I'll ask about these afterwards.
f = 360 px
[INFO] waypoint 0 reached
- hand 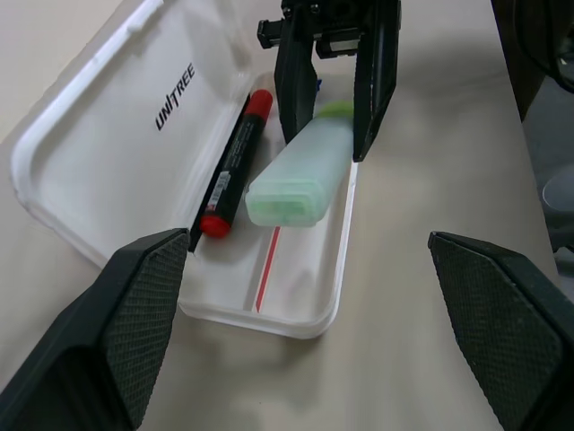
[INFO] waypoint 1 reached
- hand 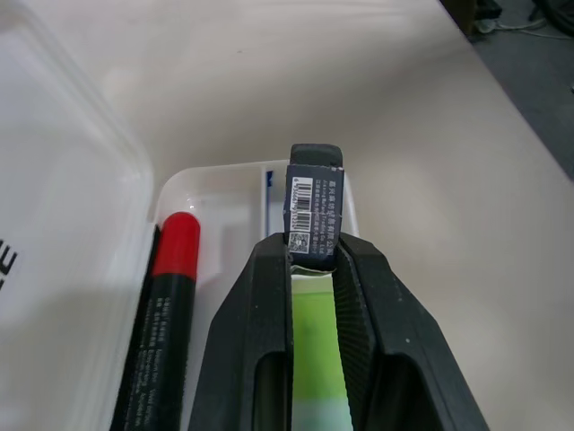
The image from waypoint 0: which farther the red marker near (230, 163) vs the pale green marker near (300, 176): The red marker
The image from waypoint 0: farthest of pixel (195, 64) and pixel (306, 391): Pixel (195, 64)
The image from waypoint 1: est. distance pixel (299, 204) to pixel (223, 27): 8.3 inches
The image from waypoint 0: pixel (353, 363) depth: 6.1 inches
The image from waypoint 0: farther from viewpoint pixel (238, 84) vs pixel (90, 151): Pixel (238, 84)
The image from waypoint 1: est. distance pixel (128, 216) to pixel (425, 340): 4.7 inches
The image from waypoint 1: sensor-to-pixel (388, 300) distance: 2.7 inches
